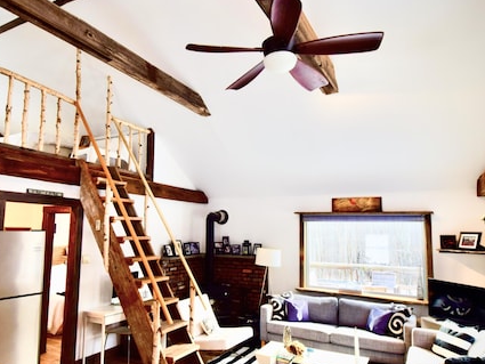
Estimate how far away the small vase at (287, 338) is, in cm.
428.9
